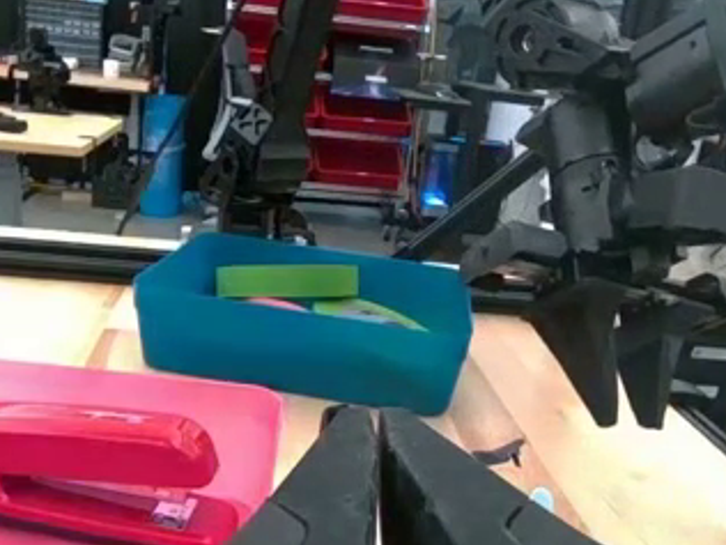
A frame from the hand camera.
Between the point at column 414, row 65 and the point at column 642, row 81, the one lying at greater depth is the point at column 414, row 65.
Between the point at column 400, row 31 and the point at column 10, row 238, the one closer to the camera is the point at column 10, row 238.
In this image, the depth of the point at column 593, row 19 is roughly 18.0 in.
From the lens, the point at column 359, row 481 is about 3.1 in away.
